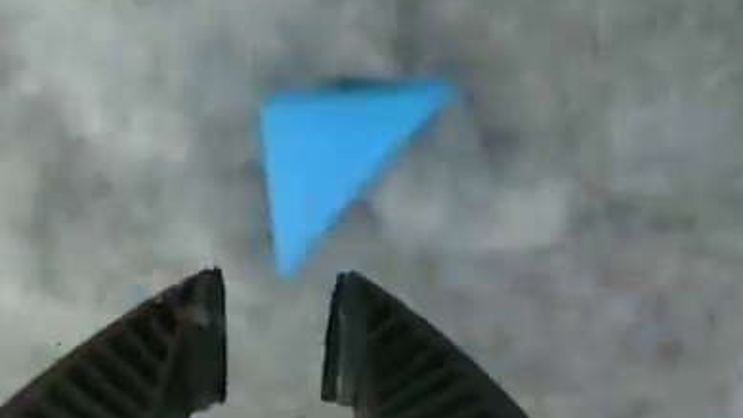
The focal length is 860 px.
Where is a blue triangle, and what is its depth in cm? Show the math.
Pixel: (337, 153)
Edges: (274, 92), (369, 181)
Apparent span = √((369 - 274)² + (181 - 92)²) = 130 px
Actual span ≈ 2.4 cm
Depth = focal length × actual span / apparent span = 860 × 2.4 / 130 = 15.9 cm
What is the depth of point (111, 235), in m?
0.177
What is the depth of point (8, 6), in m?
0.162
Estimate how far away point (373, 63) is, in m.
0.163
